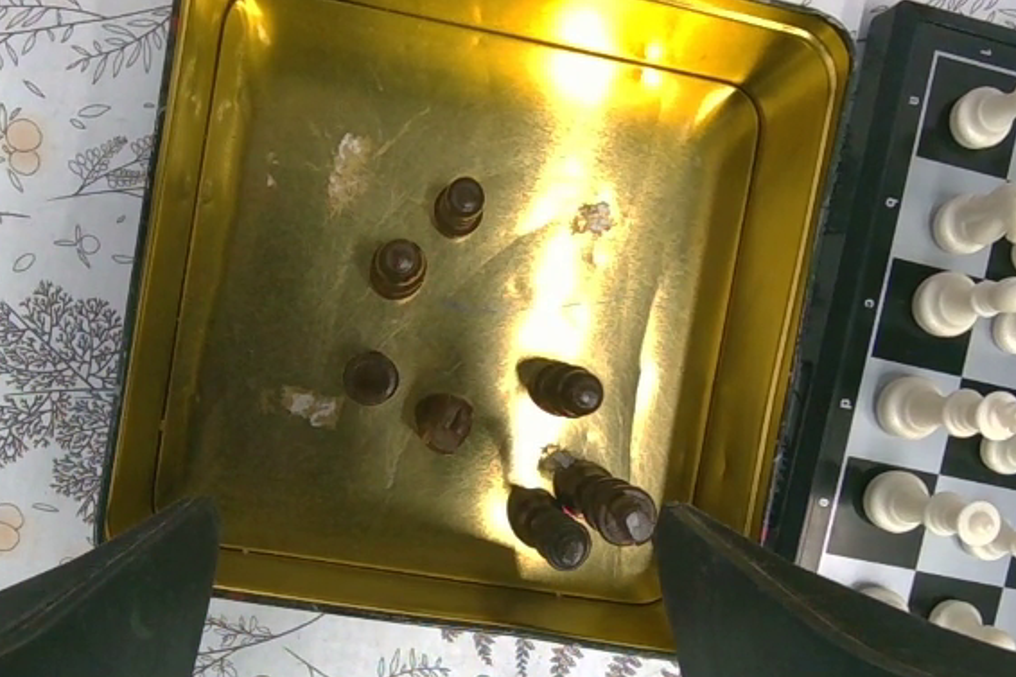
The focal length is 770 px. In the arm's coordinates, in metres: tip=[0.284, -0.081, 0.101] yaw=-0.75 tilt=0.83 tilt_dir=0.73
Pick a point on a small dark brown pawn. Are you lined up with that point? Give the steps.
Small dark brown pawn: at (544, 528)
Spot straight below the gripper: (412, 468)
Gap right in the picture ≈ 0.034 m
Gap up in the picture ≈ -0.013 m
Picture right, in the arm's axes = (cos(yaw), sin(yaw)) = (cos(-0.75), sin(-0.75)) = (0.732, -0.682)
Picture up, in the arm's axes = (-sin(yaw), cos(yaw)) = (0.682, 0.732)
Move = gap right * picture right + gap up * picture up = 0.034 * (0.732, -0.682) + (-0.013) * (0.682, 0.732) = (0.016, -0.033) m
New position = tip + move = (0.284, -0.081) + (0.016, -0.033) = (0.300, -0.114) m
Length of the move = sqrt(0.016^2 + (-0.033)^2) = 0.037 m
Lined up (within 0.02 m)? 0.037 >= 0.02, so no
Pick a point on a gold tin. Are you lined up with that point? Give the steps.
Gold tin: at (634, 99)
Spot straight below the gripper: (412, 468)
Gap right in the picture ≈ 0.068 m
Gap up in the picture ≈ 0.114 m
Picture right, in the arm's axes = (cos(yaw), sin(yaw)) = (cos(-0.75), sin(-0.75)) = (0.732, -0.682)
Picture up, in the arm's axes = (-sin(yaw), cos(yaw)) = (0.682, 0.732)
Move = gap right * picture right + gap up * picture up = 0.068 * (0.732, -0.682) + 0.114 * (0.682, 0.732) = (0.128, 0.037) m
New position = tip + move = (0.284, -0.081) + (0.128, 0.037) = (0.412, -0.044) m
Length of the move = sqrt(0.128^2 + 0.037^2) = 0.133 m
Lined up (within 0.02 m)? 0.133 >= 0.02, so no
